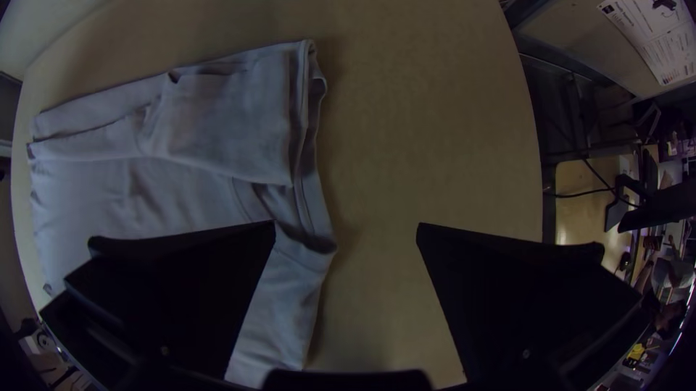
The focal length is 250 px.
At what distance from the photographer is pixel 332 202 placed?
9.43 inches

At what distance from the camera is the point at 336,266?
23.5 cm

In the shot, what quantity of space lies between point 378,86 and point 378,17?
96mm

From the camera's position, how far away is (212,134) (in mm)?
214

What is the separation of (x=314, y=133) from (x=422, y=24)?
0.194 meters

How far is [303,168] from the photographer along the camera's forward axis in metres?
0.236

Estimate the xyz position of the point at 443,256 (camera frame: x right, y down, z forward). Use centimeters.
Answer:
(3.7, 3.5, 8.5)

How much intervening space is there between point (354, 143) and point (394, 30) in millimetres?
149

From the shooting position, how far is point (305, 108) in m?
0.227

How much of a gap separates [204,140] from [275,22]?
0.514 feet

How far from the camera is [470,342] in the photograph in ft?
0.207

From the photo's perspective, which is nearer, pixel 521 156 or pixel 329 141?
pixel 329 141

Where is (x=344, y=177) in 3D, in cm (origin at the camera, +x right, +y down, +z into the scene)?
(-0.3, 1.2, 24.3)

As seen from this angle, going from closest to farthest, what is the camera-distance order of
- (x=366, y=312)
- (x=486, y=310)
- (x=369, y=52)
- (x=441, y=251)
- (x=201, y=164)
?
(x=486, y=310), (x=441, y=251), (x=201, y=164), (x=366, y=312), (x=369, y=52)

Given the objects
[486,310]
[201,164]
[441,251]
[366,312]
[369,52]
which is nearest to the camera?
[486,310]

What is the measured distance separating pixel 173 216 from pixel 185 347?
22.2cm

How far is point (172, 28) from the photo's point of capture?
0.756 ft

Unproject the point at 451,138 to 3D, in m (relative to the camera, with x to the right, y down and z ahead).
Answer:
(0.116, -0.029, 0.259)

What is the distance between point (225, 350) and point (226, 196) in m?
0.184

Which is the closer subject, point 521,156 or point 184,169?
point 184,169

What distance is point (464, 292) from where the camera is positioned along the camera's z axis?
0.070m

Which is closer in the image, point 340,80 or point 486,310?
point 486,310

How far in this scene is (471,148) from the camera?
261mm
